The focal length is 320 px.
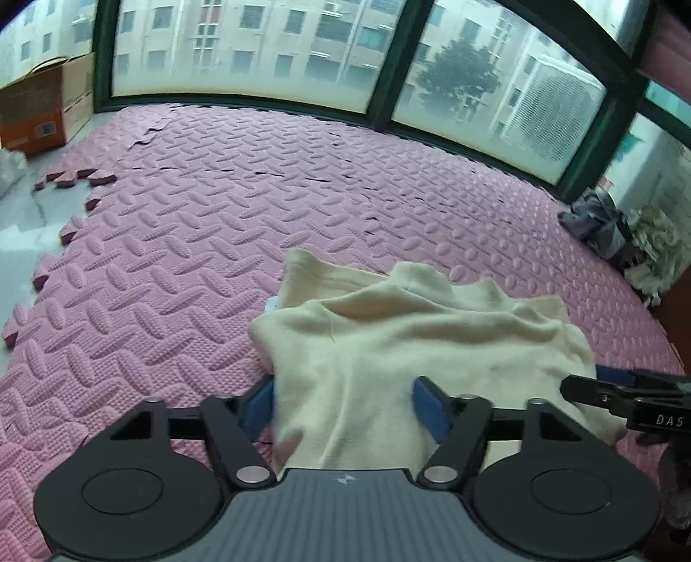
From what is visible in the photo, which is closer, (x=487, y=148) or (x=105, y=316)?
(x=105, y=316)

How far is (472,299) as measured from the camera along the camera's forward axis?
0.235 meters

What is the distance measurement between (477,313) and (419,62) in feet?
1.919

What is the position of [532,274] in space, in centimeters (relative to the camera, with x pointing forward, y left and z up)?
(34.5, -22.6, 3.7)

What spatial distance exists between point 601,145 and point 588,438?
988 millimetres

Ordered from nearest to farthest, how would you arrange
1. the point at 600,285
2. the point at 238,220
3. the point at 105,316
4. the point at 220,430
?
the point at 220,430
the point at 105,316
the point at 238,220
the point at 600,285

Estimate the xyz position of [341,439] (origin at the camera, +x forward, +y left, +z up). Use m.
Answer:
(0.124, 0.003, -0.056)

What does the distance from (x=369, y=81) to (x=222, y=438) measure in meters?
0.683

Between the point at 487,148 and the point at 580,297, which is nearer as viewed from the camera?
the point at 580,297

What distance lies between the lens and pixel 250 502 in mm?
51

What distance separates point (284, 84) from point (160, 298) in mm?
554

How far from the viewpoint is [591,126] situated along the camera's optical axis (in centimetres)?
60.7

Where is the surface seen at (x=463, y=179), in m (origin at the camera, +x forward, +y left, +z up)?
(0.506, -0.202, 0.218)

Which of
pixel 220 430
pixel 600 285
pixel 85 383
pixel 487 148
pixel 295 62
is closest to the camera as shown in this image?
pixel 220 430

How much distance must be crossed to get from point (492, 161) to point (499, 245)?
0.459 metres

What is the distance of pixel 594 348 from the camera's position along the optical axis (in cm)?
28.3

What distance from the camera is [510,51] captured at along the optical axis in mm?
480

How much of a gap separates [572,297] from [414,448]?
34.3 cm

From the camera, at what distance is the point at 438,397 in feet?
0.387

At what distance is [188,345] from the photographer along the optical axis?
0.170m

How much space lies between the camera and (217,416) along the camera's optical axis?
0.085 metres

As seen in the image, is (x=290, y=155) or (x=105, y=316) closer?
(x=105, y=316)

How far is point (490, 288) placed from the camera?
0.802 feet
